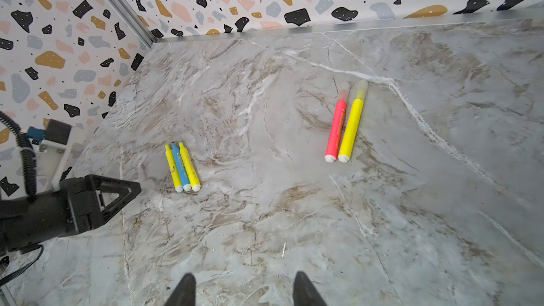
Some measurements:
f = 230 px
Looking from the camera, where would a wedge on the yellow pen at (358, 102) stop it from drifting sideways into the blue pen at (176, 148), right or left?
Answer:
left
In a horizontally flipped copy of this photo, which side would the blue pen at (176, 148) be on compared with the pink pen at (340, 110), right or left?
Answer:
right
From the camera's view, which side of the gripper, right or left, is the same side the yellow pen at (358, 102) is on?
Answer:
right
